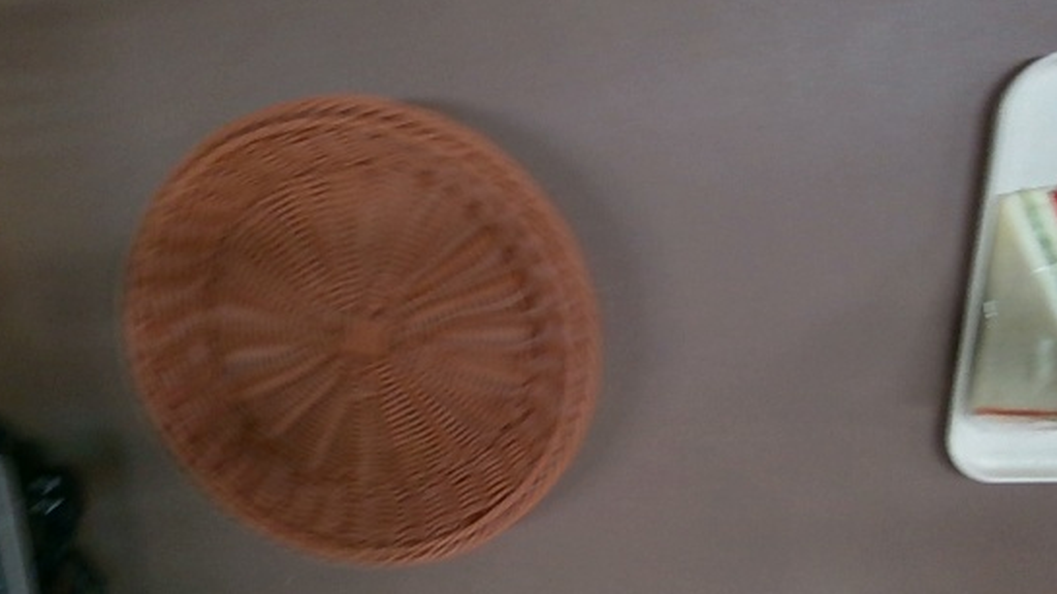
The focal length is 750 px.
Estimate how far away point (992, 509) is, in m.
0.515
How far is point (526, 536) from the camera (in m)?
0.548
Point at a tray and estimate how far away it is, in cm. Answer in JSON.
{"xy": [1044, 447], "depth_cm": 49.7}
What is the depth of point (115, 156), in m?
0.484
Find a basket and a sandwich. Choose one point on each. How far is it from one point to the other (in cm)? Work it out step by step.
Basket: at (361, 330), depth ~ 49.6 cm
Sandwich: at (1048, 303), depth ~ 45.1 cm
Difference in the image plane ~ 42.2 cm
Depth difference = 49.6 - 45.1 = 4.5 cm
Distance = sqrt(difference in the image plane**2 + depth difference**2) = sqrt(42.2**2 + 4.5**2) = 42.4 cm
